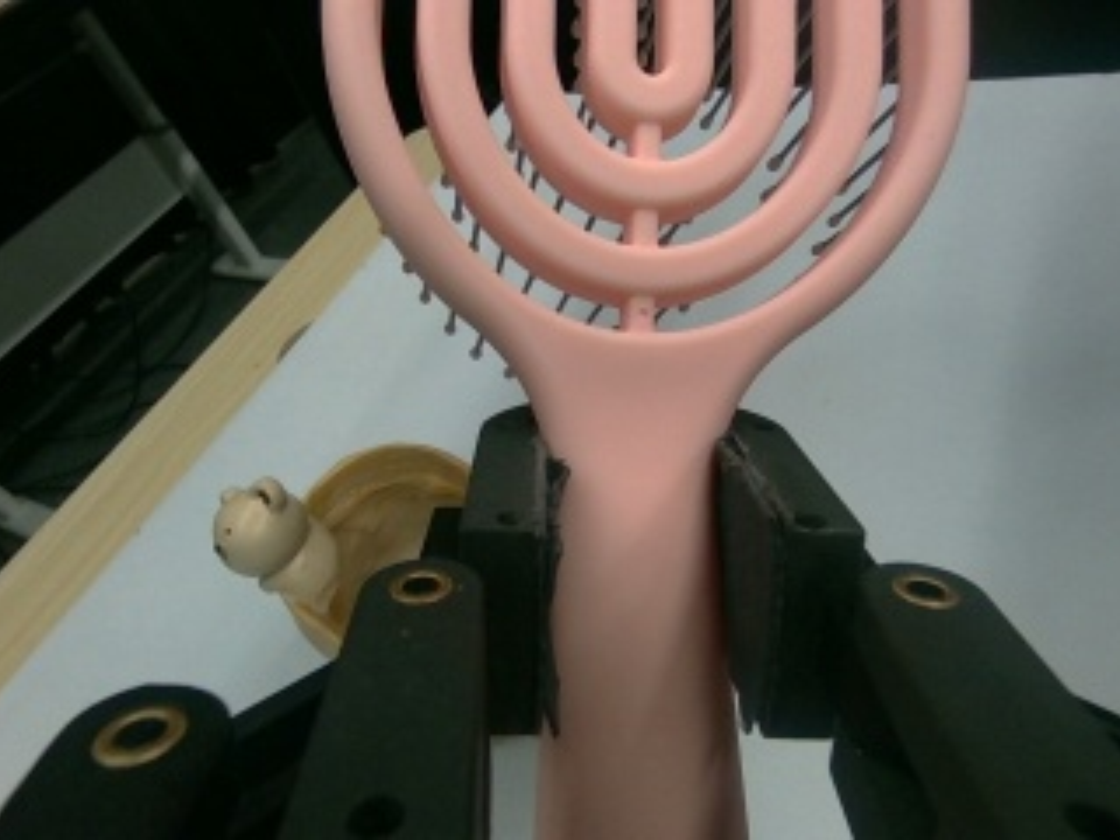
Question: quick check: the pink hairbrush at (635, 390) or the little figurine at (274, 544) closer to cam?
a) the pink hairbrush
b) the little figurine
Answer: a

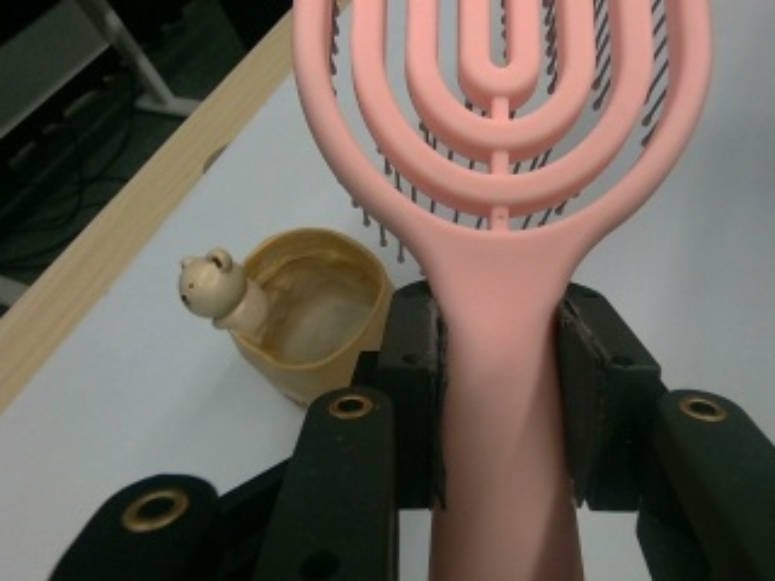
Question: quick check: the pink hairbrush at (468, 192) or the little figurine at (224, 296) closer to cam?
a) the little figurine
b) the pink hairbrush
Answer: b

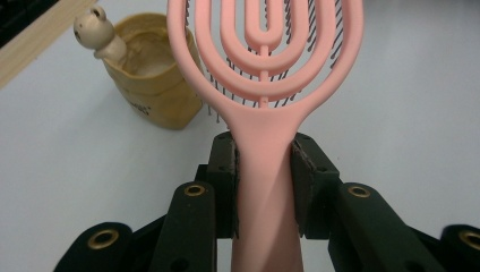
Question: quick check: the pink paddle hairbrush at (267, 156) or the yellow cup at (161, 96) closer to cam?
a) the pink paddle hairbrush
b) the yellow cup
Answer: a

